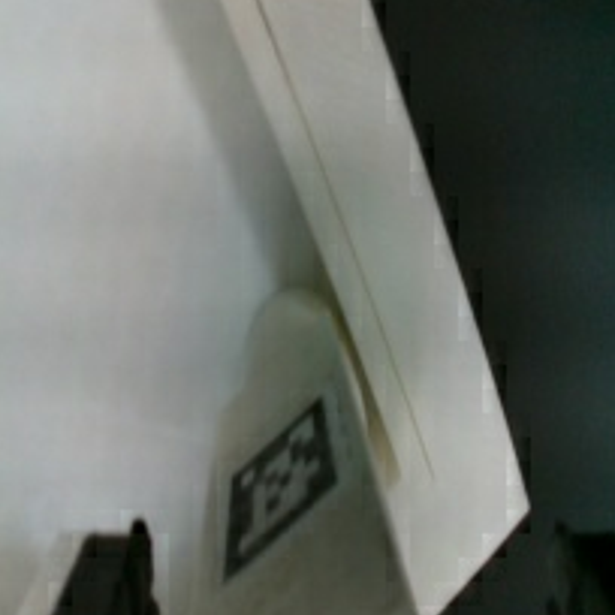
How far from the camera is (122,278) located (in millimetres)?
134

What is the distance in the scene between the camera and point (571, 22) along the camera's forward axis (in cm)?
13.6

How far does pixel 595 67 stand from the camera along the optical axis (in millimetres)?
138

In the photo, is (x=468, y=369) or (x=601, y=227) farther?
(x=601, y=227)

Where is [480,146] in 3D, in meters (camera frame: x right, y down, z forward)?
(0.051, -0.027, 0.139)

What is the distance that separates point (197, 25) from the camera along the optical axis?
126 millimetres

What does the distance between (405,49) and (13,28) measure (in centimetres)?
10.2

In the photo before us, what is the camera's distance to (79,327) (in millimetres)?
135

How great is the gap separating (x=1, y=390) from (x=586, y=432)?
0.588 ft

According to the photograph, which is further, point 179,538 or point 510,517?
point 179,538

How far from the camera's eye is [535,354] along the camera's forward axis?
0.492 feet

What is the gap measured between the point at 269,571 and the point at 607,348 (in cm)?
13.2

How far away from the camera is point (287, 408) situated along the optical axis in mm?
96

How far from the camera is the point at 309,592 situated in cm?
6.3

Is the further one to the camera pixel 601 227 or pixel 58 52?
pixel 601 227

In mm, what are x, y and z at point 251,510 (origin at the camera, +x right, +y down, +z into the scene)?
(-10, 20, 81)

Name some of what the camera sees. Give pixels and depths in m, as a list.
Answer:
- leg [284, 462]: 0.084 m

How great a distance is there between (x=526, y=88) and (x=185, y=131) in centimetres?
9.7
